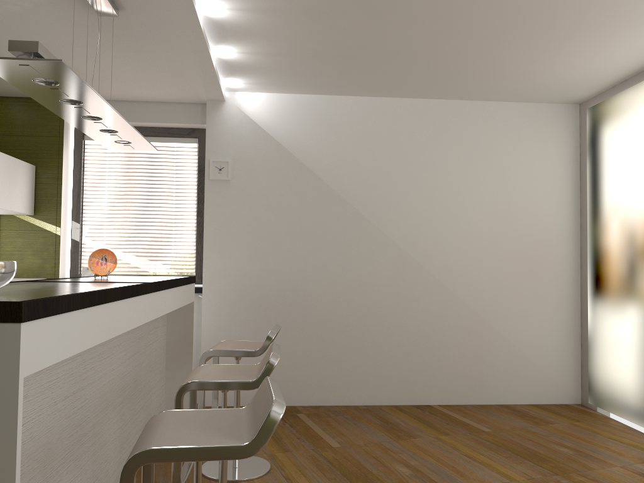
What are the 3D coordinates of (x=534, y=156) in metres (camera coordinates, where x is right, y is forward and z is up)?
(1.96, 5.13, 0.78)

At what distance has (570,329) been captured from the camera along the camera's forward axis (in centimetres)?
509

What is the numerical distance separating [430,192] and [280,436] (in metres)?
2.47

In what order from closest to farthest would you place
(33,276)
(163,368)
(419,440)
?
1. (419,440)
2. (163,368)
3. (33,276)

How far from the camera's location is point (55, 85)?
238 centimetres

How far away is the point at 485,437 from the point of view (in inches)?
159

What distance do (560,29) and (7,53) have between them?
3703mm

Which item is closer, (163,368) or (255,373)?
(255,373)

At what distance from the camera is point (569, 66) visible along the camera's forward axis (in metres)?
4.22

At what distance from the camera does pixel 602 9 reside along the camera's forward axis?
327 cm

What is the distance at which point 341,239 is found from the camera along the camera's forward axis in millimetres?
4958

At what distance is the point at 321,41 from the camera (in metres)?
3.80

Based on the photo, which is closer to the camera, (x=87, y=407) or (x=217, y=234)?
(x=87, y=407)

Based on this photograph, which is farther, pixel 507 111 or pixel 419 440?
pixel 507 111

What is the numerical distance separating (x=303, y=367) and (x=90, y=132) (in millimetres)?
2670

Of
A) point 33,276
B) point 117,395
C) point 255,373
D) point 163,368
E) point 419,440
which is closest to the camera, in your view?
point 255,373

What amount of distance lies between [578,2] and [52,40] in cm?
324

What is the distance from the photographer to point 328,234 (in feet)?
16.2

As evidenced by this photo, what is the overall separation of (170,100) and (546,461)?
4068 millimetres

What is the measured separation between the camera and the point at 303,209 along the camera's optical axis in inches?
194

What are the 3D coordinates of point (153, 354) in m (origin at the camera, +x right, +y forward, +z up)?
(-1.16, 3.84, -0.78)

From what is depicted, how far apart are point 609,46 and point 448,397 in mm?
3078

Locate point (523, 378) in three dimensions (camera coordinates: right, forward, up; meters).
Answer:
(1.82, 5.04, -1.24)
